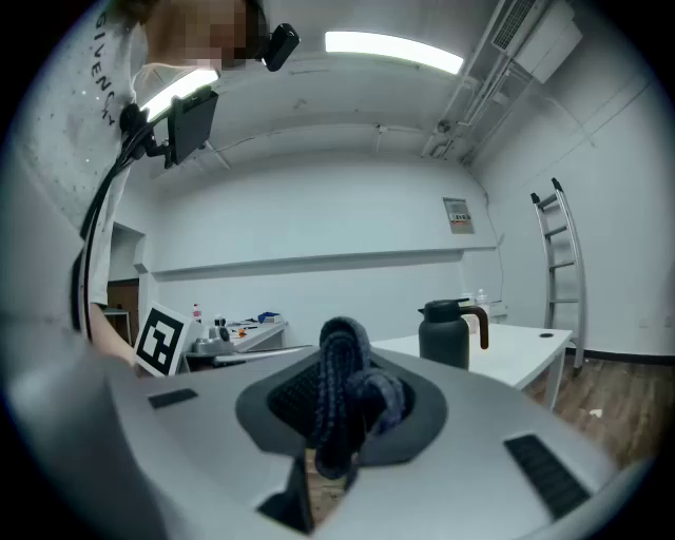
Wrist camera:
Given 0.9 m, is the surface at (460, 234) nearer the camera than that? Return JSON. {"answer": false}
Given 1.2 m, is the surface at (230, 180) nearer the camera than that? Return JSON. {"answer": false}
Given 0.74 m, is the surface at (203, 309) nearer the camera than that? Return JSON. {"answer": false}
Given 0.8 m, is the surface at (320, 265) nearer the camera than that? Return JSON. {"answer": false}
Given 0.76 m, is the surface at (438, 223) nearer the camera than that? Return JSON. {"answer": false}
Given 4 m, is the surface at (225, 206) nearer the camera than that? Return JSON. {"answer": true}
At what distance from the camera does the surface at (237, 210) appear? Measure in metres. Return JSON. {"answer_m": 1.89}
